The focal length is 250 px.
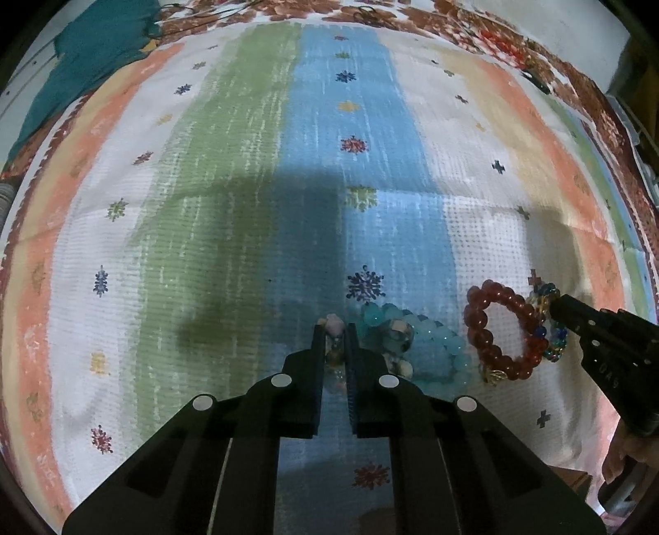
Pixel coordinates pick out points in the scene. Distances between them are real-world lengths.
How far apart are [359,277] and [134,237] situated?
0.158m

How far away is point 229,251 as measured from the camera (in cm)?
14.2

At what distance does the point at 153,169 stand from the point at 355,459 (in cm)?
25.1

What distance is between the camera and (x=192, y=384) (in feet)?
0.375

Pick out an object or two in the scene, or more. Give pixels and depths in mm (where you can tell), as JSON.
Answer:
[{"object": "striped cloth", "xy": [230, 184], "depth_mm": 158}, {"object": "teal cloth", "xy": [90, 62]}, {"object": "light-blue bead bracelet", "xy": [436, 342]}, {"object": "dark-red bead bracelet", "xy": [478, 330]}, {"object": "brown floral sheet", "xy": [494, 36]}]

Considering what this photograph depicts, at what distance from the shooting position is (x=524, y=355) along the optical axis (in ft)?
0.441

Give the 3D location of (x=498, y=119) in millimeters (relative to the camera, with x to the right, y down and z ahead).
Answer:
(204, -188, 221)

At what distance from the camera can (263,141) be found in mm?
173

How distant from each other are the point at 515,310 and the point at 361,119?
195mm

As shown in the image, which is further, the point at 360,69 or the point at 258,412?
the point at 360,69

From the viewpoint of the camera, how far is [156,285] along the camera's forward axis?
0.129m

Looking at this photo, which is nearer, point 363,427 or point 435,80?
point 363,427

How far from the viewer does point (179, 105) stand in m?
0.185

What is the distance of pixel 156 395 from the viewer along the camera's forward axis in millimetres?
108

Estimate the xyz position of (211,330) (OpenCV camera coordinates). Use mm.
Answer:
(-68, 33, 127)

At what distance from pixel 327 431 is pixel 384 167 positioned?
176mm

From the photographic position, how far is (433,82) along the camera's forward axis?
229mm

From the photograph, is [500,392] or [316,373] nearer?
[316,373]
